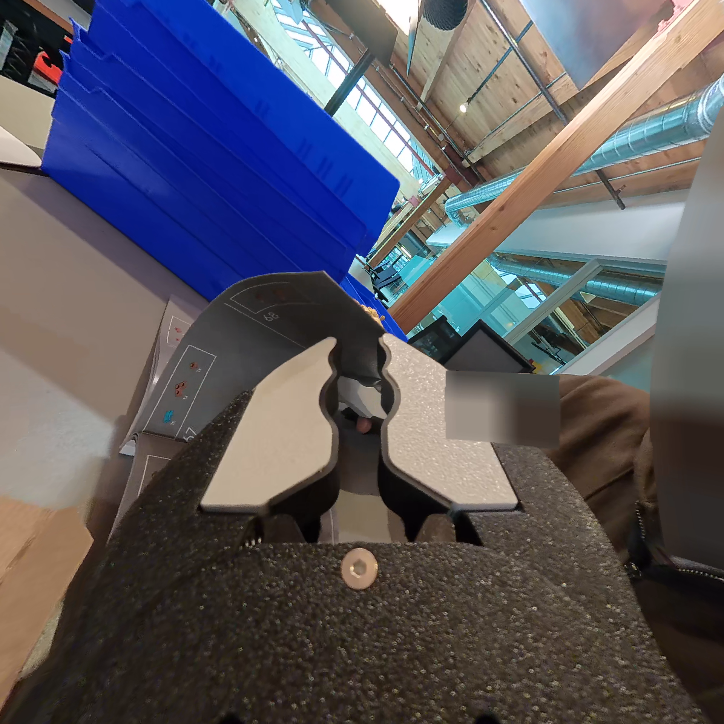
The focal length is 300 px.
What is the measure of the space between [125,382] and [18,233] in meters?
0.15

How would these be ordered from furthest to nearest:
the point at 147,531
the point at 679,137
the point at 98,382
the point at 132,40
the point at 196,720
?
1. the point at 679,137
2. the point at 132,40
3. the point at 98,382
4. the point at 147,531
5. the point at 196,720

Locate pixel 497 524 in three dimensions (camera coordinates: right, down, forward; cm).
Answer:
(2.7, 3.2, 6.0)

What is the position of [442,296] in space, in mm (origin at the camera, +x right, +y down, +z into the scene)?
(507, -414, 1911)

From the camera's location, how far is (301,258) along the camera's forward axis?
31.6cm

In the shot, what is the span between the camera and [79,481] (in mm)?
144

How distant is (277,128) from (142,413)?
10.40 inches

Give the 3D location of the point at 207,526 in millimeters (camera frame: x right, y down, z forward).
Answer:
(-30, 32, 60)

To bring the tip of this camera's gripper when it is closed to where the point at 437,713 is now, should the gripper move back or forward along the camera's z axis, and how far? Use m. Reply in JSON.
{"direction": "back", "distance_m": 0.107}

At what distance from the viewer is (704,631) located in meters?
0.21

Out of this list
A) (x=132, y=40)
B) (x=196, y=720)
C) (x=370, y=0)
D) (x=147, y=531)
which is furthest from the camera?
(x=370, y=0)

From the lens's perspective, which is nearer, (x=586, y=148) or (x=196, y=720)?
(x=196, y=720)

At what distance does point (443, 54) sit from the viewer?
12.143ft

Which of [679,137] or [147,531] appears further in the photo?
[679,137]

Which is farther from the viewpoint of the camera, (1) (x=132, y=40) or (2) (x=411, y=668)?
(1) (x=132, y=40)

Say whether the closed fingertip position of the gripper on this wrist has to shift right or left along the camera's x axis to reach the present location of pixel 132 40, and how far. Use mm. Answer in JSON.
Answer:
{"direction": "left", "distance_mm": 188}

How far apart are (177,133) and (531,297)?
4821mm

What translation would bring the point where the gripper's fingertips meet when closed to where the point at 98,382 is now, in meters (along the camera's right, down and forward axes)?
(-0.159, 0.022, 0.041)

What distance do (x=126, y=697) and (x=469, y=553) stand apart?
0.165 ft

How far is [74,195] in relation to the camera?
30.4cm

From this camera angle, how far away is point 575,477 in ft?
1.12

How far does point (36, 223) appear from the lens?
241 mm

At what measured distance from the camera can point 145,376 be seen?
0.21 metres

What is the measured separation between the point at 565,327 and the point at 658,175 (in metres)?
2.01

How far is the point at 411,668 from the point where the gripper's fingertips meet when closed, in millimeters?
116

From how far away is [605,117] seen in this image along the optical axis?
1557mm

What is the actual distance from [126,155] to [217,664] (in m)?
0.39
